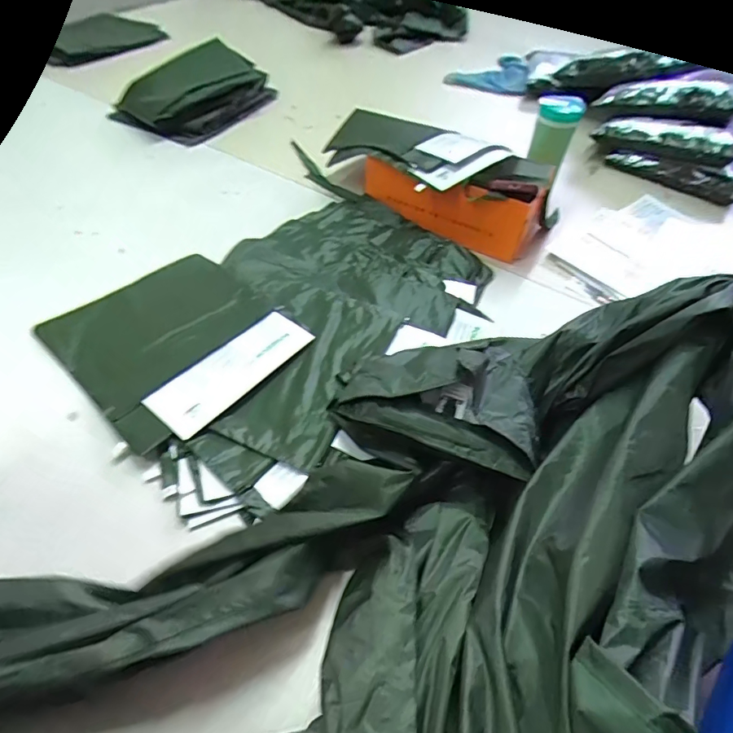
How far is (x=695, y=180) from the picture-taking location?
113.2 cm

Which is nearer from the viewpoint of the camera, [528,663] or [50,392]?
[528,663]

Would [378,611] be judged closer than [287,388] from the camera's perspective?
Yes

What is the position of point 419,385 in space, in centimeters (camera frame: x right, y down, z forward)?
(5.3, 1.9, 47.2)

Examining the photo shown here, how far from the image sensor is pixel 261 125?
1085 millimetres

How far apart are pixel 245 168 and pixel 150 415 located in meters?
0.678

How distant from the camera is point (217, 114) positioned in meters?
1.073

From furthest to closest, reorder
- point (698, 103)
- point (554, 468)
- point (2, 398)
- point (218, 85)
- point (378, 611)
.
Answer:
point (698, 103) > point (218, 85) > point (2, 398) > point (554, 468) > point (378, 611)

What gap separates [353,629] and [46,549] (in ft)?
1.115

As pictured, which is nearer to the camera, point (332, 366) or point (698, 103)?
point (332, 366)

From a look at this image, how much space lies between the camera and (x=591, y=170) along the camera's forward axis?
122.1 cm

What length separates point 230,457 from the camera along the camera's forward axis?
20.75 inches

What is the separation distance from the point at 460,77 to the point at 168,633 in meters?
1.610

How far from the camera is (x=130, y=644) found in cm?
36.6

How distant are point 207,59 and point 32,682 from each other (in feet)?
3.975

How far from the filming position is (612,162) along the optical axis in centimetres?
119.6

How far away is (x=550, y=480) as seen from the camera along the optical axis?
17.04 inches

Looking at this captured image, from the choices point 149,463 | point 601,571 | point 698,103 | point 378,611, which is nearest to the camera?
point 601,571

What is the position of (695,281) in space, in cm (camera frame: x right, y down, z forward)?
(34.7, -9.0, 49.0)

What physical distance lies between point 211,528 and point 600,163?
128.1cm

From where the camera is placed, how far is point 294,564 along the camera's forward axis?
416 mm

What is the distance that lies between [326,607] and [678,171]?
130.4cm

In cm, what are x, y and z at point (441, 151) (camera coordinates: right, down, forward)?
(14.7, -42.3, 91.4)
